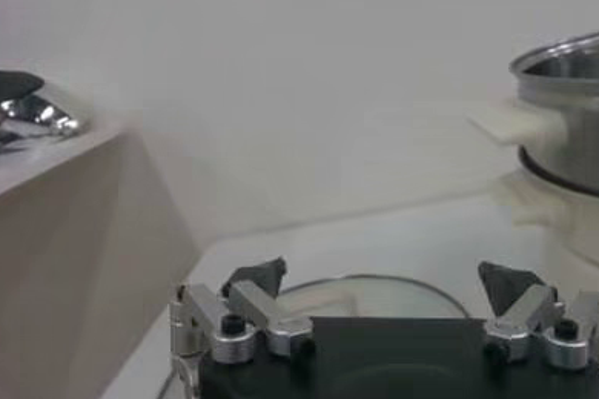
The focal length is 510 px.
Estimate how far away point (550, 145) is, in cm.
32.7
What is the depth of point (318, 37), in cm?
69.2
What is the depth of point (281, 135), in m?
0.730
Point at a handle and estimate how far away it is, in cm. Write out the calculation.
Pixel: (536, 207)
Edges: (515, 225), (540, 189)
Size in pixels = √((540 − 515)² + (225 − 189)²) = 44 px
Actual size ≈ 3.3 cm
Depth = focal length × actual size / size in pixels = 510 × 3.3 / 44 = 38.2 cm
